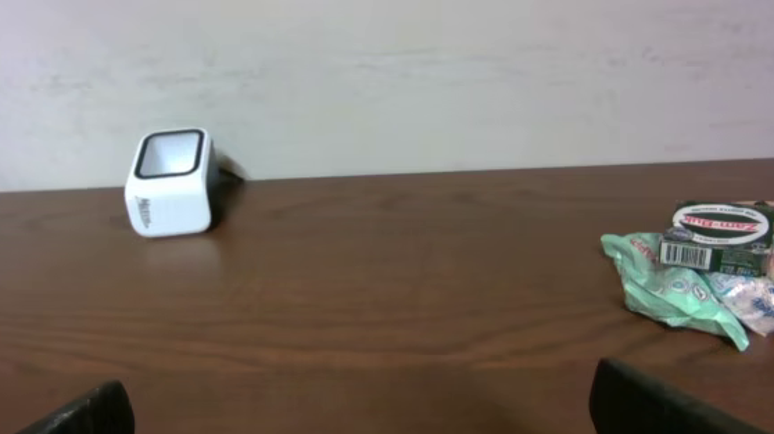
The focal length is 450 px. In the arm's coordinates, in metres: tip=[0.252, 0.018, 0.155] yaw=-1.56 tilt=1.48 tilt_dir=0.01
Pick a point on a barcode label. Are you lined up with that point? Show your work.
Barcode label: pixel (681, 255)
Spot straight below the gripper: below the image
Offset right in the image ~ 0.243 m
Offset up in the image ~ 0.225 m
Image right, in the arm's axes = (cos(yaw), sin(yaw)) = (cos(-1.56), sin(-1.56)) = (0.011, -1.000)
Image up, in the arm's axes = (-sin(yaw), cos(yaw)) = (1.000, 0.011)
Move = offset right * image right + offset up * image up = 0.243 * (0.011, -1.000) + 0.225 * (1.000, 0.011) = (0.228, -0.241) m
Target = tip + move = (0.252, 0.018) + (0.228, -0.241) = (0.480, -0.223) m
Length of the move = sqrt(0.228**2 + (-0.241)**2) = 0.332 m
Lined up (within 0.02 m)? 0.332 >= 0.02, so no
